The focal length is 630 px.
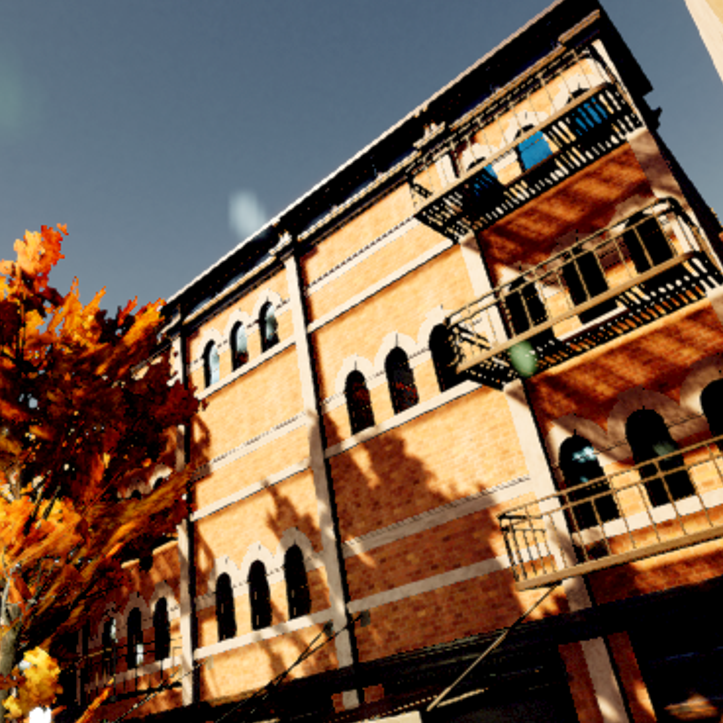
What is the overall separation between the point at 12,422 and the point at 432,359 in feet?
20.5

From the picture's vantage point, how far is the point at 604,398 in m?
8.18

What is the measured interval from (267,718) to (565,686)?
5598mm

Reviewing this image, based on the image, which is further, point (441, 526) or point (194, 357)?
point (194, 357)

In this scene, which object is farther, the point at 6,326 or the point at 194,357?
the point at 194,357

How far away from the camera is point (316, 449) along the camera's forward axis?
1143cm

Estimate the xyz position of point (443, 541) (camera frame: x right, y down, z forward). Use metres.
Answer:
(1.25, 2.60, 9.47)

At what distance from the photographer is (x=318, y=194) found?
12749mm

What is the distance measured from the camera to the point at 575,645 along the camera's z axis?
7927 mm

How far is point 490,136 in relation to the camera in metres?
10.3

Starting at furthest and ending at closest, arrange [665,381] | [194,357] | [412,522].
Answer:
[194,357], [412,522], [665,381]

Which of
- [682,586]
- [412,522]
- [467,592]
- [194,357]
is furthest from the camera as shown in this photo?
[194,357]

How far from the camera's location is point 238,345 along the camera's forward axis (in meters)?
14.2

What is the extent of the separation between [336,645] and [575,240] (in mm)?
7199

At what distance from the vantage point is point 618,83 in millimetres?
8315

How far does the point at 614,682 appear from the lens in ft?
24.3

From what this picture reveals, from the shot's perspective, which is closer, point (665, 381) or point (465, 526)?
point (665, 381)

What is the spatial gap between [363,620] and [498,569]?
2.61 meters

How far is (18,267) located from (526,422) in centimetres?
738

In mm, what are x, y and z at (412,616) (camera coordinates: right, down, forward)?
(791, 3682, 9601)

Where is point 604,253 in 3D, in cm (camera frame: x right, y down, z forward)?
(344, -153, 850)

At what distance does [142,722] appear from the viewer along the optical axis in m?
13.1

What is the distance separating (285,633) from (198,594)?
258 centimetres
